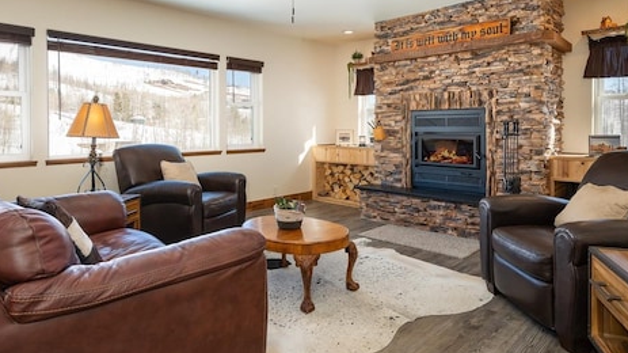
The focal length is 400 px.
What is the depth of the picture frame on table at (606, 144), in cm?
412.5
